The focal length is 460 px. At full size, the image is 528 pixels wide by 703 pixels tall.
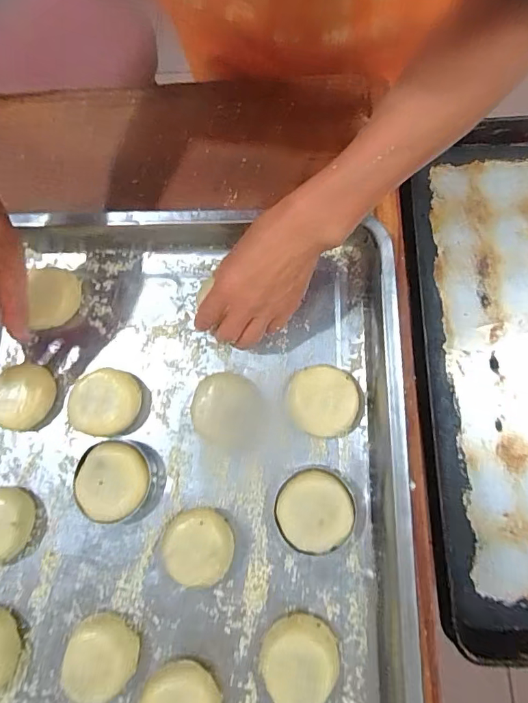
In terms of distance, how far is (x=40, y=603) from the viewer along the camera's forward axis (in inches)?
16.33

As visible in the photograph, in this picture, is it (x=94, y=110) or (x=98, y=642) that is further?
(x=94, y=110)

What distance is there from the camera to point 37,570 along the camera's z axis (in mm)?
419

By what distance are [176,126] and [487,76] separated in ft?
1.093

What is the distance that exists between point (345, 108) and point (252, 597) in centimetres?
47.8

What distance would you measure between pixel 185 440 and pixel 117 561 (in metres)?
0.107

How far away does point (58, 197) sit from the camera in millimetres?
444

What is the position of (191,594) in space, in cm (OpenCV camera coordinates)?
(-5.5, 18.6, 40.2)

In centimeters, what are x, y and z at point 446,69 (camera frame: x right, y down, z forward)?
(11.4, -17.7, 25.2)

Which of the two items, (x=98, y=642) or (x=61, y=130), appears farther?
(x=61, y=130)

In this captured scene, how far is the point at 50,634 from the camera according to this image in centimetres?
41.0

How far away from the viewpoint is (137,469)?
1.339ft

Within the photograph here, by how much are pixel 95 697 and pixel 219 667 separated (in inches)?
3.52

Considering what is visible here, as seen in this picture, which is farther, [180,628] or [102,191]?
[102,191]

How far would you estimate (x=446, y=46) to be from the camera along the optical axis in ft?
0.808

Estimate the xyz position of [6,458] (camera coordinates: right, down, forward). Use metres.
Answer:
(-0.223, 0.086, 0.434)

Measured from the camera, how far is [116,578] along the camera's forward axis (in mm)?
410

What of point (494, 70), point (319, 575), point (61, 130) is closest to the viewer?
point (494, 70)

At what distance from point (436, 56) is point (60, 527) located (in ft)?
1.505

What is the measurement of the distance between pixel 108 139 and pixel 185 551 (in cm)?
39.5

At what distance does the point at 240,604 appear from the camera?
0.397 meters

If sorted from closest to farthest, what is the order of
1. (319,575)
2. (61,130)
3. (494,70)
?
1. (494,70)
2. (319,575)
3. (61,130)

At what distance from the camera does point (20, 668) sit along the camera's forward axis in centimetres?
40.9
